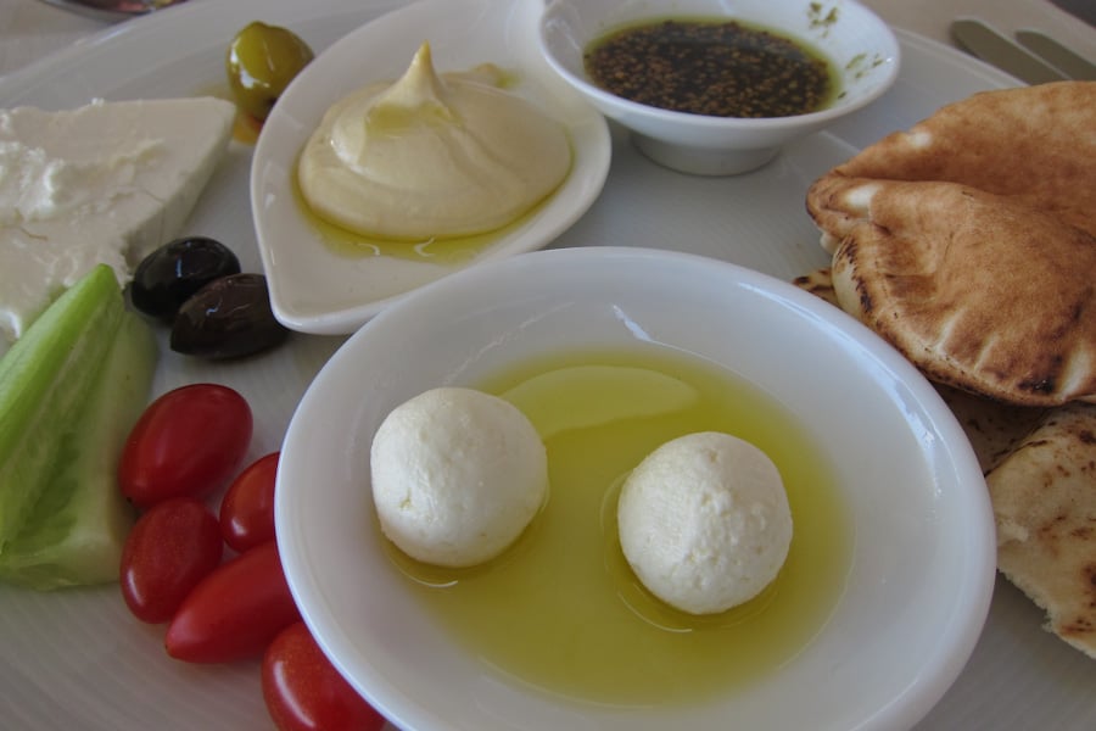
Question: How much is the distance from the black olive near <228, 319> to the labneh ball near <457, 475>? A rough figure will do.
Answer: The black olive near <228, 319> and the labneh ball near <457, 475> are 8 centimeters apart.

Question: How much is the distance from the swirl of hummus near <431, 157> to the red cherry tomato near <185, 444>? A rough figure will do.
Answer: The swirl of hummus near <431, 157> and the red cherry tomato near <185, 444> are 9 centimeters apart.

Question: How much is the distance from the spot at <615, 224> to the spot at <386, 589>? A rough figure will do.
Answer: The spot at <615, 224> and the spot at <386, 589> are 13 centimeters apart.

Question: How much is the distance from the spot at <639, 0> to the spot at <1046, 236>? A rough figure will do.
Answer: The spot at <639, 0> and the spot at <1046, 236> are 15 centimeters apart.

Question: Which is the more distant of the swirl of hummus and the spot at <639, 0>?
Answer: As for the swirl of hummus and the spot at <639, 0>, the farther away is the spot at <639, 0>.

